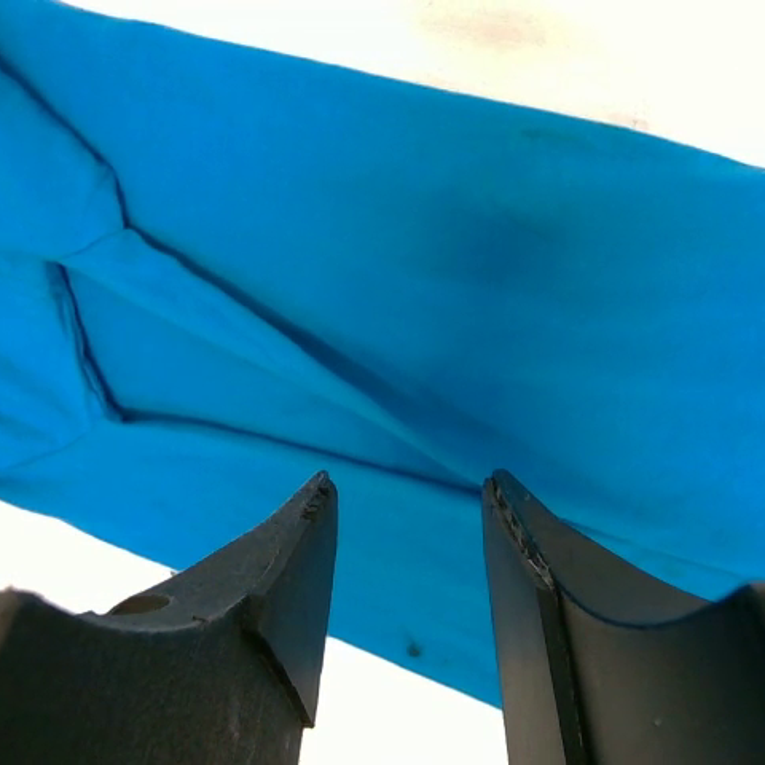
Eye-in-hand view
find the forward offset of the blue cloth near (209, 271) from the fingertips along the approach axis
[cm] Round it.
11 cm
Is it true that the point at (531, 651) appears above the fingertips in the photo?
no
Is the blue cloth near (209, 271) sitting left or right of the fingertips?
left
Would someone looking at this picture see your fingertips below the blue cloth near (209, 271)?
yes
